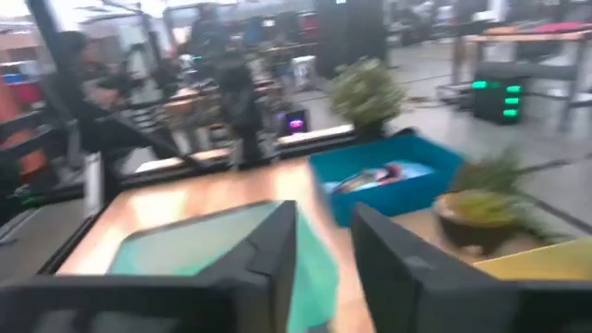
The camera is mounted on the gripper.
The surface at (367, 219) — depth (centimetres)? The camera is 8.8 centimetres from the surface at (367, 219).
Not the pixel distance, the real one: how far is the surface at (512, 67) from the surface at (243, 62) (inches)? Close to 127.6 inches.
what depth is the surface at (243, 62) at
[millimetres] It's 595 millimetres away.
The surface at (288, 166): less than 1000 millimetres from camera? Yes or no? yes
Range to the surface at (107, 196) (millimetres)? Around 732 millimetres.
